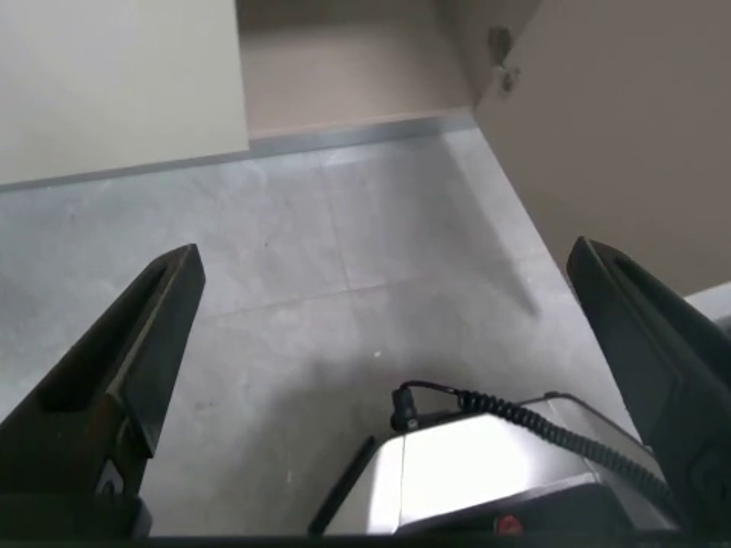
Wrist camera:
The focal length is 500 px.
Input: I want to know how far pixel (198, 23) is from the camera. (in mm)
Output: About 452 mm.
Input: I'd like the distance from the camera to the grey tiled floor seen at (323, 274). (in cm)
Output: I'd say 78.7 cm.
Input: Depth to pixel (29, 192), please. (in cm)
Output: 72.2 cm from the camera.
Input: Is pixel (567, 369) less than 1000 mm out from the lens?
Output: yes
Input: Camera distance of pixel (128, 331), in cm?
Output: Estimated at 10.0 cm.
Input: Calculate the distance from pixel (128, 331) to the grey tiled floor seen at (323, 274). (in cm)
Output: 68.7 cm or so.
